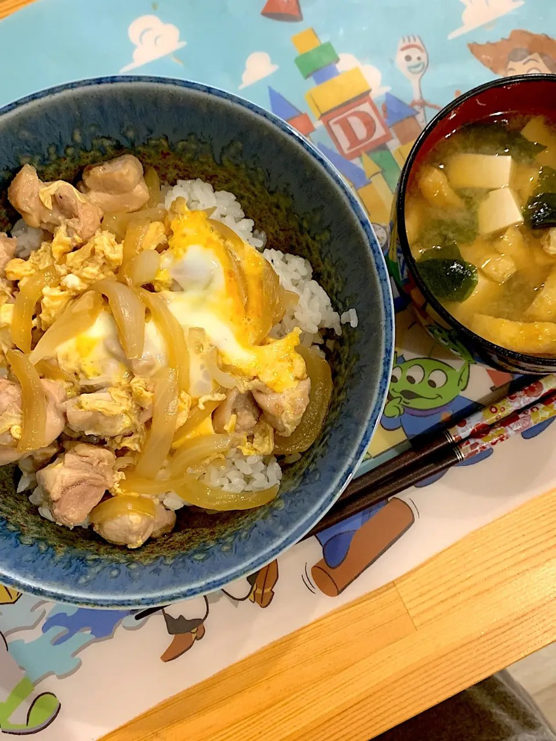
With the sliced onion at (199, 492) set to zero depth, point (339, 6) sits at 0.053 meters.
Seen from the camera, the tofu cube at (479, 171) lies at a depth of 0.290 meters.
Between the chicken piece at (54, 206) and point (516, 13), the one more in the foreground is the chicken piece at (54, 206).
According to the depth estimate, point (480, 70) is 0.322 meters from the camera.
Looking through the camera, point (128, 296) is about 0.256 meters away.
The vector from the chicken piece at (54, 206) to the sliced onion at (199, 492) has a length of 0.108 meters.
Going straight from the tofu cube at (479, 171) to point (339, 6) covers 0.096 meters.
